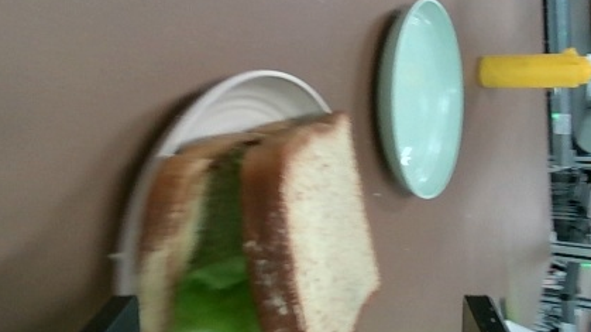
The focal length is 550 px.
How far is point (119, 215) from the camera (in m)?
0.26
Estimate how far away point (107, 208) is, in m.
0.25
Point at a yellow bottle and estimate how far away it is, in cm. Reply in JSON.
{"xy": [545, 71], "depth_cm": 75.4}
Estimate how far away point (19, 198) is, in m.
0.21
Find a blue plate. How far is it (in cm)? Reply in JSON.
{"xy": [422, 85], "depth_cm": 59.0}
